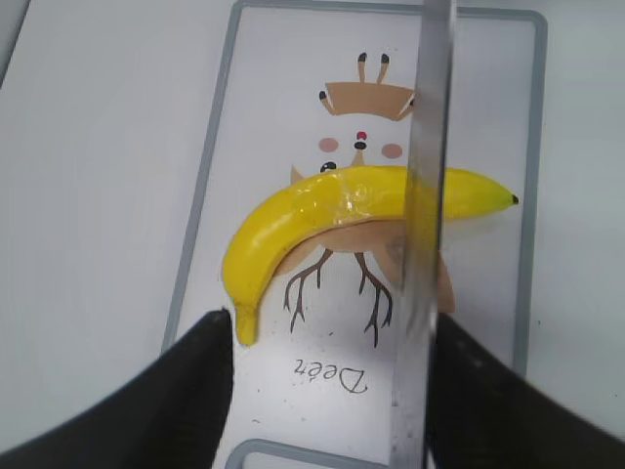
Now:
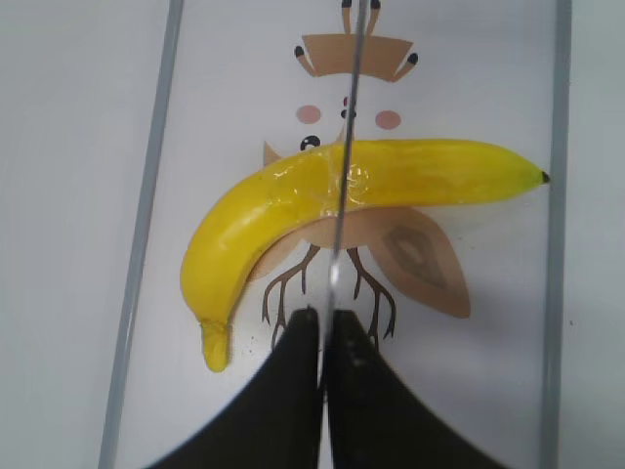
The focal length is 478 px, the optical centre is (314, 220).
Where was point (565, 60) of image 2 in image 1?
[538, 107]
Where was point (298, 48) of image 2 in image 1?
[322, 92]
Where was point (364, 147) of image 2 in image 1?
[371, 171]
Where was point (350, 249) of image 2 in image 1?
[356, 253]
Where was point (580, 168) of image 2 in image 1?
[548, 195]
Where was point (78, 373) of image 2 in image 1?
[135, 345]
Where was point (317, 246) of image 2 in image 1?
[331, 250]
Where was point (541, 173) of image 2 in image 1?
[512, 196]
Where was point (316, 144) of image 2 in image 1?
[333, 168]
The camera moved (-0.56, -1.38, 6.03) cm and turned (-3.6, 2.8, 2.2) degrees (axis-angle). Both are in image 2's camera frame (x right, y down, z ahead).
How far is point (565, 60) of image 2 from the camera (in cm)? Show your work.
Match in image 1: (538, 107)
Lens distortion: small
Without the rotation = (538, 107) rotated by (3.6, -2.8, -2.2) degrees = (509, 69)
Shift in x = 509 − 565 = -56 px
Pixels from centre = 509 − 314 = 195 px
Depth = (focal length × move right − pixels from centre × move ahead) / shift = (478 × (-0.56) − 195 × 6.03) / (-56) = (-267.68 − 1175.85) / (-56) = -1443.53 / (-56) = 25.8 cm
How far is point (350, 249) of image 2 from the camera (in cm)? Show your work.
Match in image 1: (356, 253)
Lens distortion: small
Without the rotation = (356, 253) rotated by (3.6, -2.8, -2.2) degrees = (333, 222)
Shift in y = 222 − 249 = -27 px
Pixels from centre = 222 − 220 = 2 px
Depth = (focal length × move down − pixels from centre × move ahead) / shift = (478 × (-1.38) − 2 × 6.03) / (-27) = (-659.64 − 12.06) / (-27) = -671.7 / (-27) = 24.9 cm
